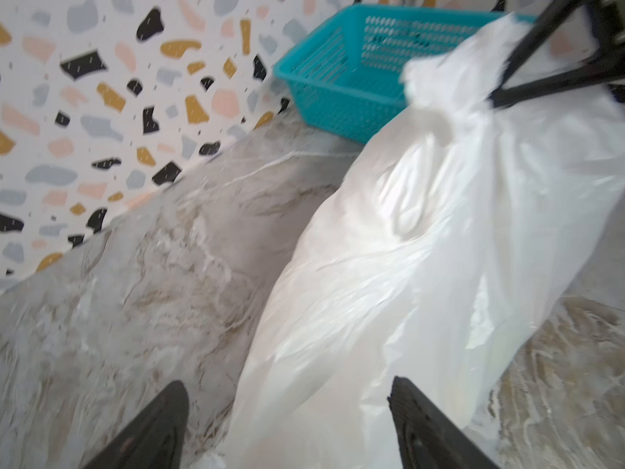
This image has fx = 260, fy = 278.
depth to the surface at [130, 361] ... 31.8 cm
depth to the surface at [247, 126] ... 57.8 cm
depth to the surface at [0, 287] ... 41.0 cm
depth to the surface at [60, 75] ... 34.2 cm
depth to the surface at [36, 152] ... 36.1 cm
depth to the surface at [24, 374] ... 32.1 cm
